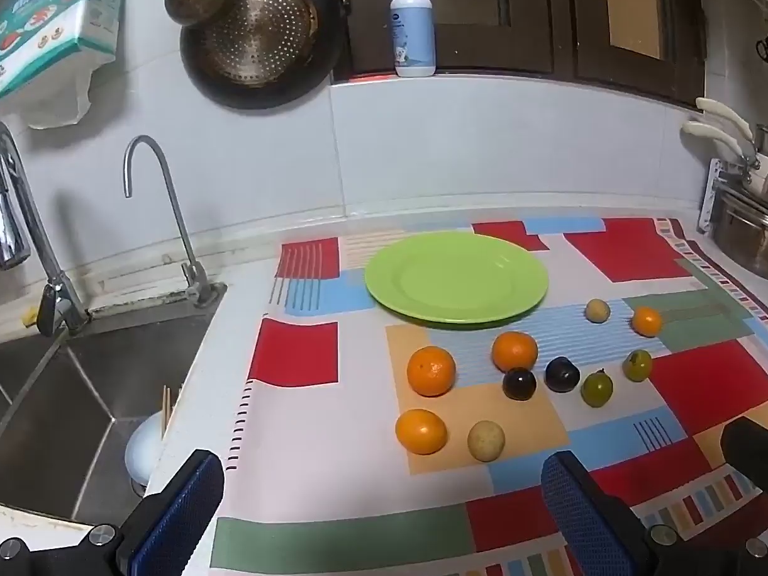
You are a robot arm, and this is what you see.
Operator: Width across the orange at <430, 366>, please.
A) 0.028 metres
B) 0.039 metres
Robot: B
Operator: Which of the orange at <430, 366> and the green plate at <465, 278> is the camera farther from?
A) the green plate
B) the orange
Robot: A
